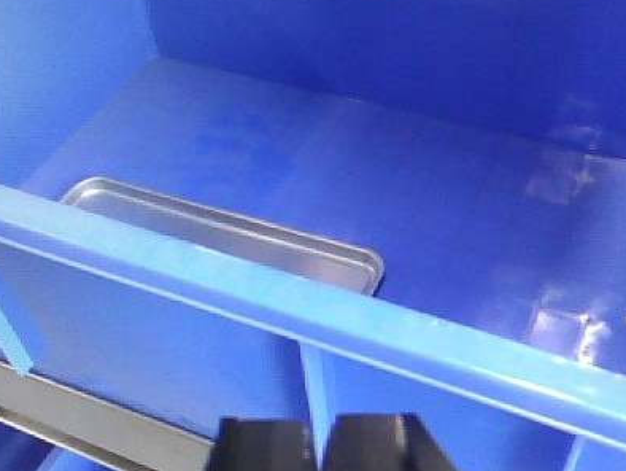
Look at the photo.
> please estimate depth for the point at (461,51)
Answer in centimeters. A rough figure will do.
About 56 cm
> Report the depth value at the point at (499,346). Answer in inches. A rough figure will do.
About 10 in
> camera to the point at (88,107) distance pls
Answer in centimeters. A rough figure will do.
About 62 cm
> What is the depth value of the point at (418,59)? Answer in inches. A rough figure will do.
About 23 in
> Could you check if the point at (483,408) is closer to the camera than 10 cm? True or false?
False
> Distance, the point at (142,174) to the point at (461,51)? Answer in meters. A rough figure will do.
About 0.25 m
